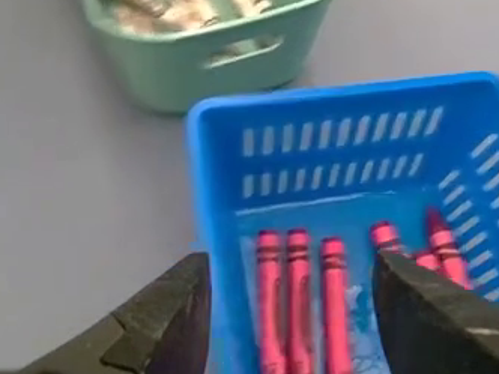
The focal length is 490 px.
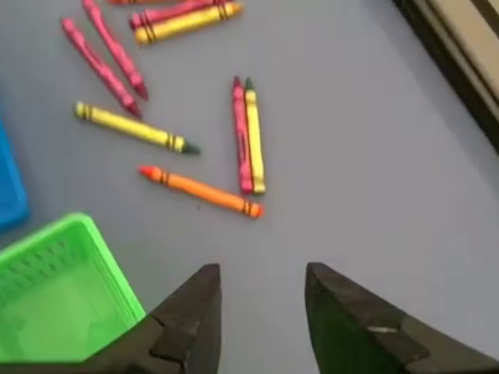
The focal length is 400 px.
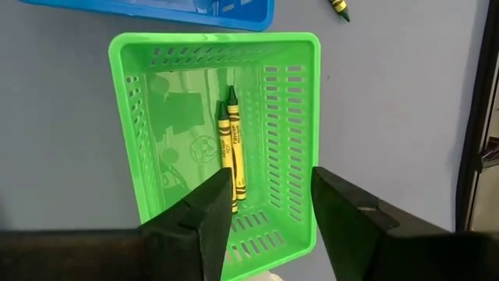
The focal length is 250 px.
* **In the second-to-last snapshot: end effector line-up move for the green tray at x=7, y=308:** 14.6 cm to the left; 8.3 cm down.
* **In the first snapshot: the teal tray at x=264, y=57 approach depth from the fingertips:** 11.3 cm.
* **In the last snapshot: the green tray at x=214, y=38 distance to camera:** 12.3 cm.
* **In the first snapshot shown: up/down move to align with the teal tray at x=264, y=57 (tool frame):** 3.9 cm up.
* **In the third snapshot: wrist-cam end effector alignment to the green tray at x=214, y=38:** 2.7 cm to the left; 5.8 cm up.
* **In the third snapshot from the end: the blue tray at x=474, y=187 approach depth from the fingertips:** 7.8 cm.
